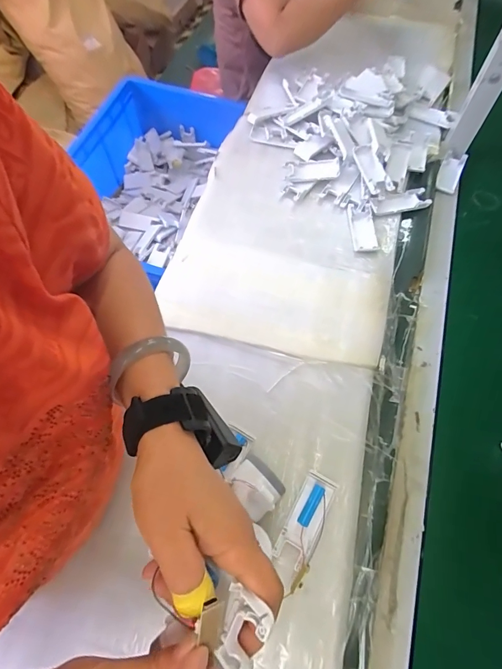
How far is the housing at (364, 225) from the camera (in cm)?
63.2
